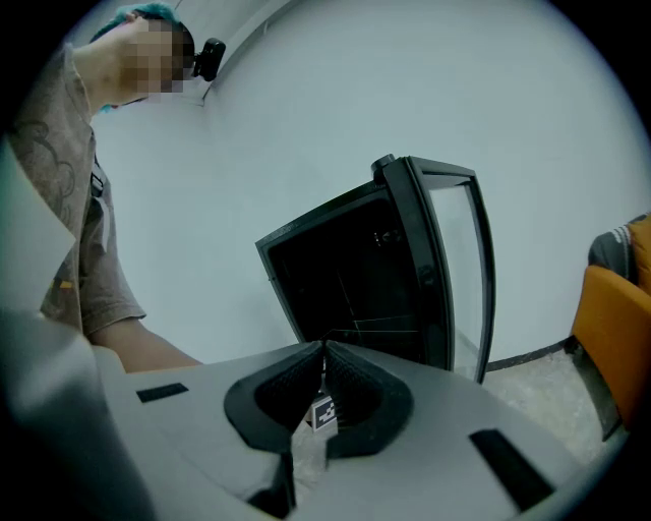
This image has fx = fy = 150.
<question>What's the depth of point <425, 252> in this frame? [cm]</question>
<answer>Close to 17.6cm.</answer>
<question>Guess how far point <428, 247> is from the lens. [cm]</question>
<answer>That's 17.1cm.</answer>
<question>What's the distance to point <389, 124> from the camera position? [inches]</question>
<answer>Its depth is about 18.7in.</answer>
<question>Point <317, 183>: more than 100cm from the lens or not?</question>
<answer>no</answer>
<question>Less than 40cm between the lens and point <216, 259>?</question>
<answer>no</answer>
